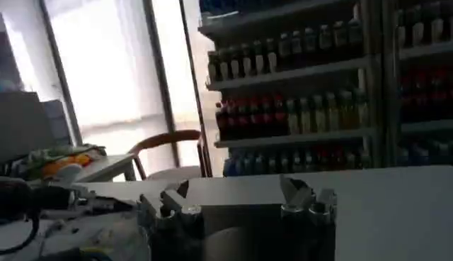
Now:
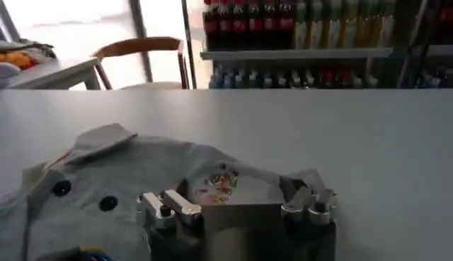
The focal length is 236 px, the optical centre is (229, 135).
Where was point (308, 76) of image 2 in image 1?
[307, 155]
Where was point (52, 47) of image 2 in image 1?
[104, 148]
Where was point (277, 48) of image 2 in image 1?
[276, 135]
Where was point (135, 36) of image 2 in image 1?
[167, 131]
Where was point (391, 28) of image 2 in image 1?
[367, 112]
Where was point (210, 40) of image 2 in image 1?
[221, 132]
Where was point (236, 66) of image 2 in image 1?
[247, 150]
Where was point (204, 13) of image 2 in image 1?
[216, 113]
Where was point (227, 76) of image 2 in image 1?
[238, 160]
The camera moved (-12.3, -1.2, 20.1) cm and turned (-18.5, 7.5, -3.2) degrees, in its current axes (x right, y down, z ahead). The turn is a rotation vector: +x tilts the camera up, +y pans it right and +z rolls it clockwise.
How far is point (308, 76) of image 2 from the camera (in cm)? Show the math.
Same point in image 1: (307, 155)
Lens distortion: small
Corrected for the turn = (307, 155) rotated by (18.5, -7.5, 3.2) degrees = (276, 82)
Disparity in x = 276 - 308 = -32 px
Pixels from centre = 276 - 229 = 47 px
Depth = (focal length × move right - pixels from centre × move ahead) / disparity = (236 × (-12.3) - 47 × 20.1) / (-32) = (-2902.8 - 944.7) / (-32) = -3847.5 / (-32) = 120.2 cm
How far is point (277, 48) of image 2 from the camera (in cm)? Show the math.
Same point in image 1: (276, 135)
Lens distortion: small
Corrected for the turn = (276, 135) rotated by (18.5, -7.5, 3.2) degrees = (248, 59)
Disparity in x = 248 - 277 = -29 px
Pixels from centre = 248 - 229 = 19 px
Depth = (focal length × move right - pixels from centre × move ahead) / disparity = (236 × (-12.3) - 19 × 20.1) / (-29) = (-2902.8 - 381.9) / (-29) = -3284.7 / (-29) = 113.3 cm
